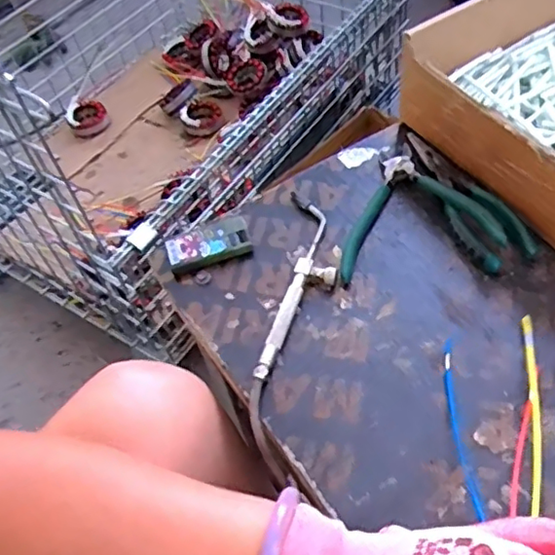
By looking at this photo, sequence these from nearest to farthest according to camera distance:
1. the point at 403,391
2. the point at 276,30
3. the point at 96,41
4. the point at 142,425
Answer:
the point at 142,425 < the point at 403,391 < the point at 276,30 < the point at 96,41

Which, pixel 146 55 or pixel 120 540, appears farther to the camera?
pixel 146 55

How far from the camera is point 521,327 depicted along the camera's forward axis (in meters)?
0.44

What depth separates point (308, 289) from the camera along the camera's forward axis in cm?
47.5

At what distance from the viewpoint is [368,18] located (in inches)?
42.72

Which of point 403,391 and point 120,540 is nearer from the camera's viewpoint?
point 120,540

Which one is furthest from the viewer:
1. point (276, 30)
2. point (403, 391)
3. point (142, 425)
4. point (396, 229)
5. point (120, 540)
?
point (276, 30)

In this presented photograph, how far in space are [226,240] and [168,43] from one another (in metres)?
1.24

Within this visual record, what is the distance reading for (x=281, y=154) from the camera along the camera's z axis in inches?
40.56

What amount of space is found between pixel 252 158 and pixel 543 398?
25.61 inches

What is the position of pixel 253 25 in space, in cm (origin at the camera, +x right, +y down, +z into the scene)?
(-5.2, -55.1, 134.0)

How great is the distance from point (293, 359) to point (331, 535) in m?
0.14

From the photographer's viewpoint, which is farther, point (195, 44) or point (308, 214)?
point (195, 44)

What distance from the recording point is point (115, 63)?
1.48m

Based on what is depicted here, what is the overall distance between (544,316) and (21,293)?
1037mm

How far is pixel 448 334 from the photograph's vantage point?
17.47 inches

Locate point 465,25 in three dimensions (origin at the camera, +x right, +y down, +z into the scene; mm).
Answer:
(168, -224, 537)

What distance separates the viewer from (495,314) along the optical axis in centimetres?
45.3

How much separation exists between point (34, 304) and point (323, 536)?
1.03m

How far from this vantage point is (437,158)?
0.53 metres

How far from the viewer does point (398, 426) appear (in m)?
0.41

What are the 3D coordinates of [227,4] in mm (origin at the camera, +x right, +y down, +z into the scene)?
(-118, -641, 1439)

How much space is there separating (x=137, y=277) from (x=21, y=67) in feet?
3.44
